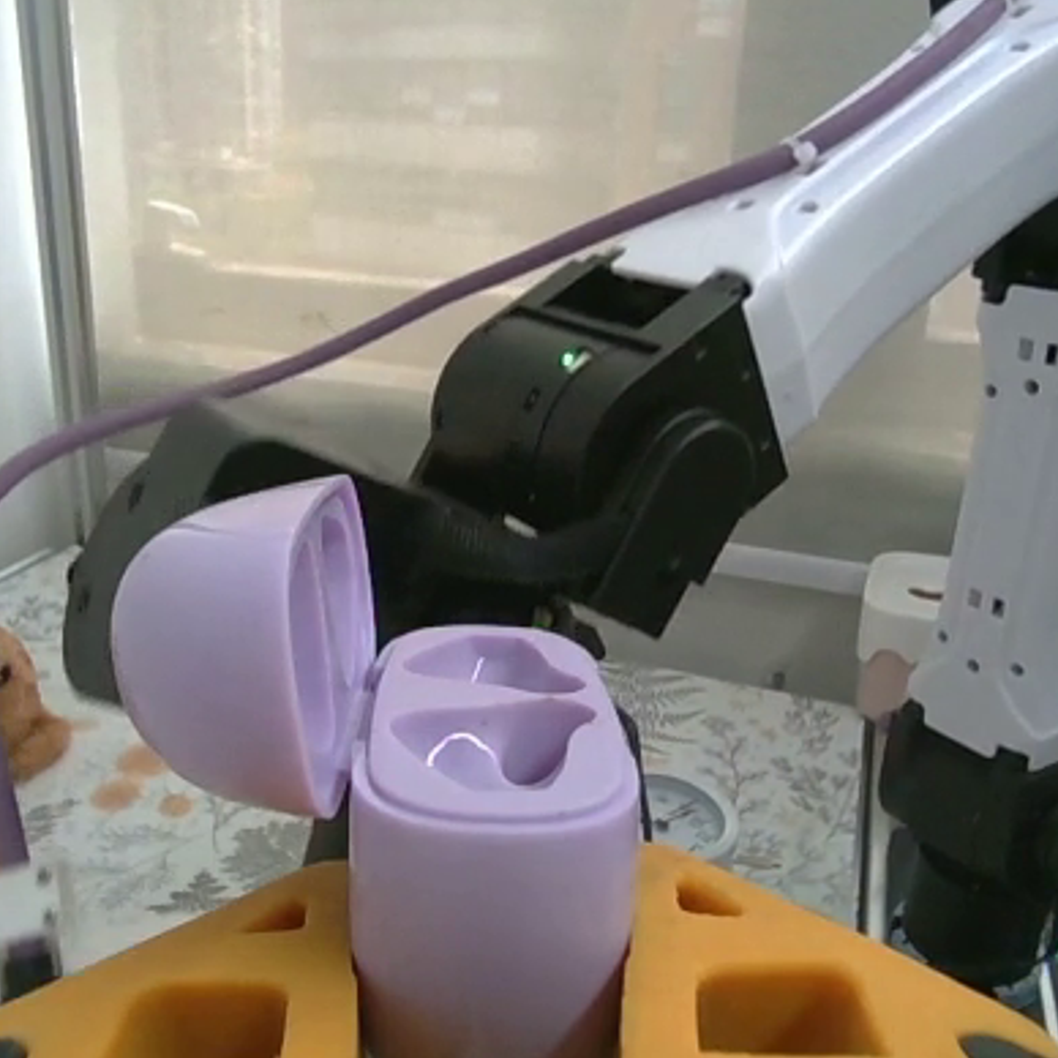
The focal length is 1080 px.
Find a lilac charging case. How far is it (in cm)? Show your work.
Pixel: (473, 743)
Opposite edges: (227, 503), (610, 1037)
Size in the image = sqrt((610 - 227)**2 + (1037 - 503)**2) = 657 px
Physical size ~ 4.6 cm
Depth = focal length * physical size / size in the image = 1080 * 4.6 / 657 = 7.6 cm
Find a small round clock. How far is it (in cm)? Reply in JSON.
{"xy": [691, 816], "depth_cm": 58.0}
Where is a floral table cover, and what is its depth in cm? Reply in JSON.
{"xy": [159, 852], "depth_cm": 60.0}
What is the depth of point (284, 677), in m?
0.070
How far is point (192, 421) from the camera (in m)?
0.234
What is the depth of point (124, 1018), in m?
0.066
